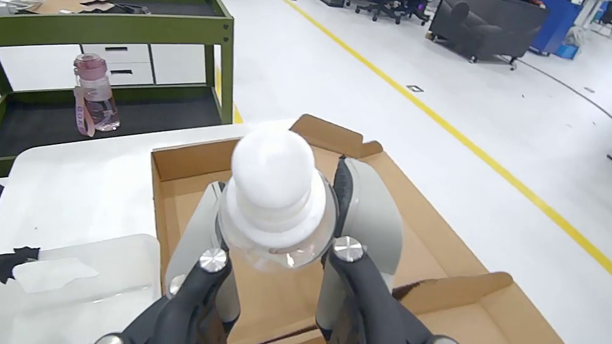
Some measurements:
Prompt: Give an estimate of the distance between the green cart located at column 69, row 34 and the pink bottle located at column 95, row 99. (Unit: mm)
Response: 298

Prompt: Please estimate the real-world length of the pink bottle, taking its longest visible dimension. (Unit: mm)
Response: 225

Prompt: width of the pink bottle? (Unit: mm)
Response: 99

